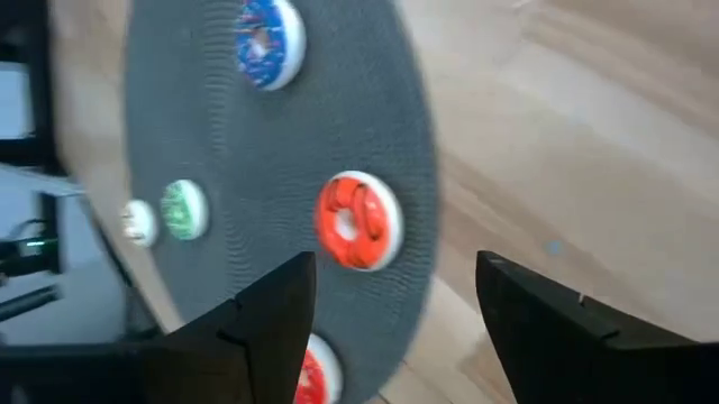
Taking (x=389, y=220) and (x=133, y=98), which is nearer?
(x=389, y=220)

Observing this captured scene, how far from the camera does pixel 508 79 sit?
0.442 ft

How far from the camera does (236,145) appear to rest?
0.26 meters

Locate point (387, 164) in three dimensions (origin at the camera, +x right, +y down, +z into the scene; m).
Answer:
(0.011, -0.019, 0.175)

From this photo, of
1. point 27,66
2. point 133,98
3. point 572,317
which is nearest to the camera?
point 572,317

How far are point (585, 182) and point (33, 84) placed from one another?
73.5 cm

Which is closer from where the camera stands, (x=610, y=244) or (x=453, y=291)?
(x=610, y=244)

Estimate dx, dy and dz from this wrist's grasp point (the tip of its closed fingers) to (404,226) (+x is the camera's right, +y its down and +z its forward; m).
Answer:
(0.009, -0.008, 0.066)

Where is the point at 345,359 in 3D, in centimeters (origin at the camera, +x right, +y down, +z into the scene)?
(-1.2, 9.5, 22.1)

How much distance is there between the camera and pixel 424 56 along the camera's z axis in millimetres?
154

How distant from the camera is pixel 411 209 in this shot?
17.1cm

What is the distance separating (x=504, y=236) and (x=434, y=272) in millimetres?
39

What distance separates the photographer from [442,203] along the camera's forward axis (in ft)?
0.53

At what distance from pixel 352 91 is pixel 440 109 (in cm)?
5.0

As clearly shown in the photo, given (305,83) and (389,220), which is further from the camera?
(305,83)

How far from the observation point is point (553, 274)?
137mm

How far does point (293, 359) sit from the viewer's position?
83 mm

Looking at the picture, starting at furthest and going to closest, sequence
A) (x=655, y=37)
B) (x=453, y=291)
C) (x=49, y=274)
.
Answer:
1. (x=49, y=274)
2. (x=453, y=291)
3. (x=655, y=37)

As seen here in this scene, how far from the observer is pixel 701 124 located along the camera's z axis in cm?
10.3

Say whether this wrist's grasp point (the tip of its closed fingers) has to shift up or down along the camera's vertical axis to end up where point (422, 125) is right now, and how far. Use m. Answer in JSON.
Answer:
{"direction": "up", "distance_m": 0.053}

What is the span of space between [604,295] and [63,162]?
753mm

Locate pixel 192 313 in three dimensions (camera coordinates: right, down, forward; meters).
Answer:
(-0.171, 0.110, 0.361)

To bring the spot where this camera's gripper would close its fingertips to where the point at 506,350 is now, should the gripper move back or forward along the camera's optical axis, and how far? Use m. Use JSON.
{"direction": "back", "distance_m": 0.022}

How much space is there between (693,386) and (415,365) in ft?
0.51

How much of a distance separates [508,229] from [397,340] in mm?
88

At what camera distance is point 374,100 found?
174 millimetres

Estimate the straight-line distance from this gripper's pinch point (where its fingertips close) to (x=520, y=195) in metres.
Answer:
0.06
